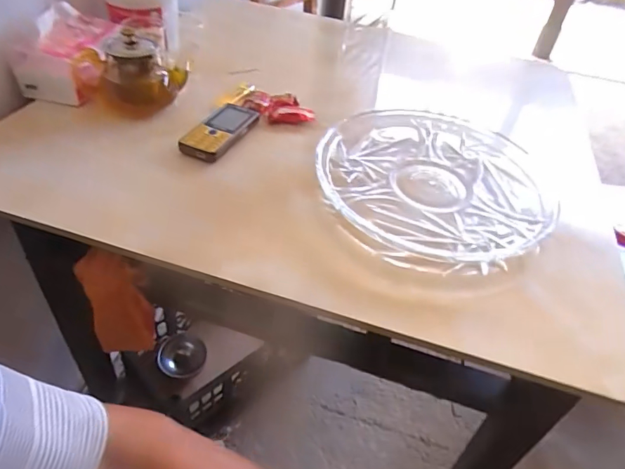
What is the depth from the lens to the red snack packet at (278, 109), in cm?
67.7
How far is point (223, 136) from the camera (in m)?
0.599
